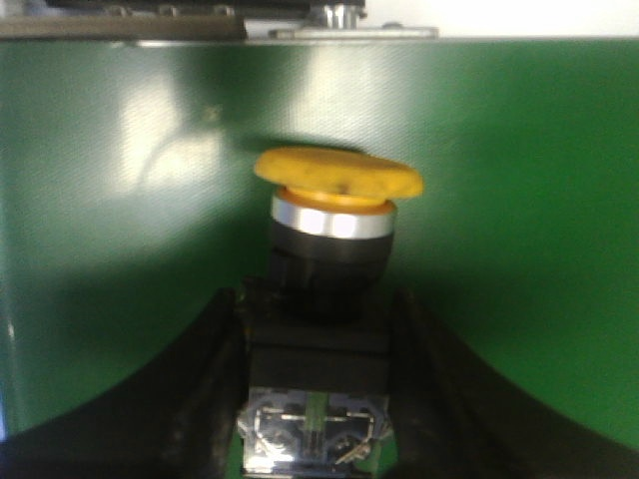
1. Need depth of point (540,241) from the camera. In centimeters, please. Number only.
15.6
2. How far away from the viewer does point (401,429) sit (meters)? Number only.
0.106
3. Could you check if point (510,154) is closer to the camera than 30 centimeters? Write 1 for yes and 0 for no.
1
